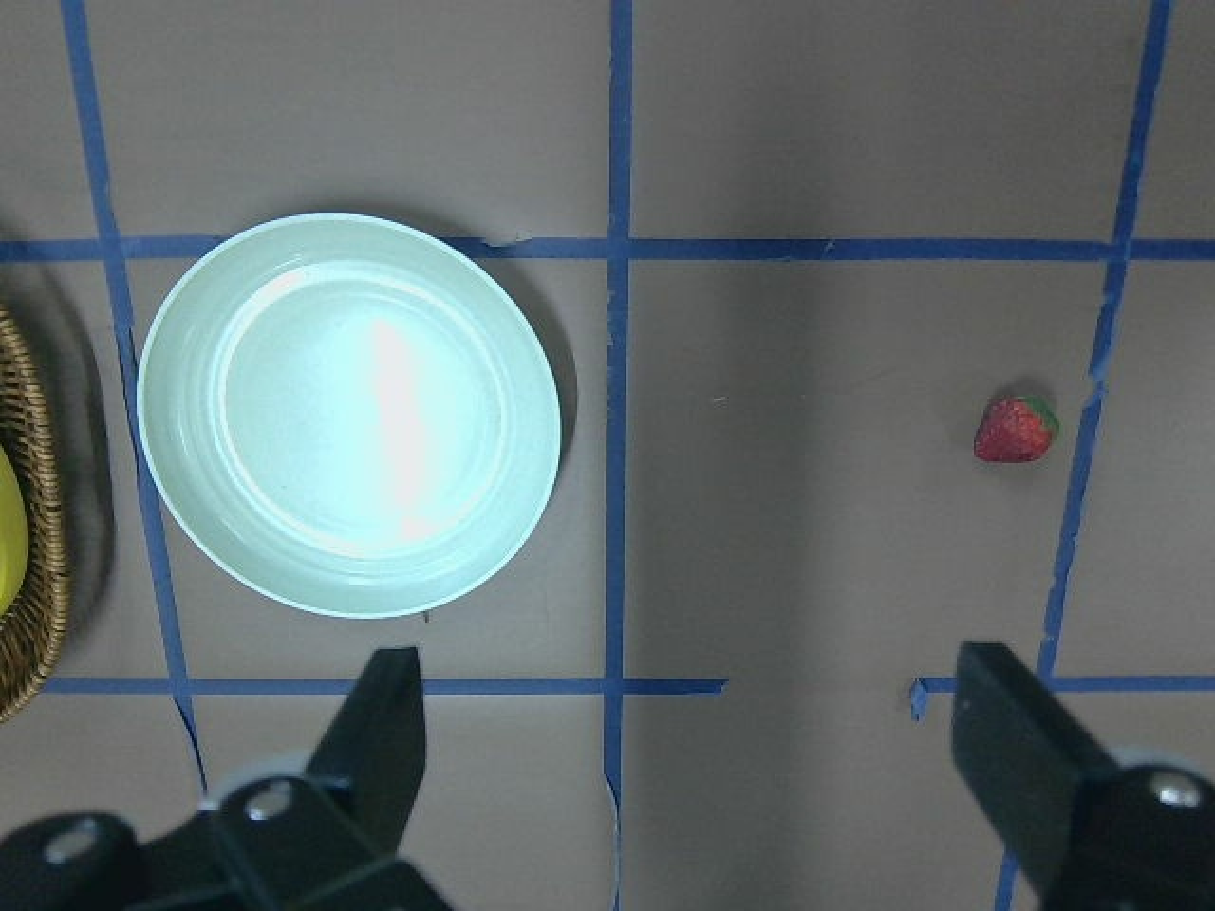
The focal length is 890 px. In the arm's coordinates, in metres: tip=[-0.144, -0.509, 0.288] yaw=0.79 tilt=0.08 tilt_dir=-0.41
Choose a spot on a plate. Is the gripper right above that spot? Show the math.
Plate: at (352, 418)
Going straight down, the gripper lands at: (641, 367)
Offset right in the image ≈ -0.143 m
Offset up in the image ≈ -0.021 m
Image right, in the arm's axes = (cos(yaw), sin(yaw)) = (cos(0.79), sin(0.79)) = (0.704, 0.710)
Image up, in the arm's axes = (-sin(yaw), cos(yaw)) = (-0.710, 0.704)
Move = offset right × image right + offset up × image up = -0.143 × (0.704, 0.710) + (-0.021) × (-0.710, 0.704) = (-0.086, -0.116) m
Goal = tip + move = (-0.144, -0.509) + (-0.086, -0.116) = (-0.230, -0.625) m
Length of the move = √((-0.086)² + (-0.116)²) = 0.144 m
Lined up (within 0.02 m)? 0.144 ≥ 0.02, so no
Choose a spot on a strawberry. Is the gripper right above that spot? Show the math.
Strawberry: at (1018, 427)
Going straight down, the gripper lands at: (641, 367)
Offset right in the image ≈ 0.177 m
Offset up in the image ≈ -0.027 m
Image right, in the arm's axes = (cos(yaw), sin(yaw)) = (cos(0.79), sin(0.79)) = (0.704, 0.710)
Image up, in the arm's axes = (-sin(yaw), cos(yaw)) = (-0.710, 0.704)
Move = offset right × image right + offset up × image up = 0.177 × (0.704, 0.710) + (-0.027) × (-0.710, 0.704) = (0.144, 0.107) m
Goal = tip + move = (-0.144, -0.509) + (0.144, 0.107) = (0.000, -0.402) m
Length of the move = √(0.144² + 0.107²) = 0.179 m
Lined up (within 0.02 m)? 0.179 ≥ 0.02, so no
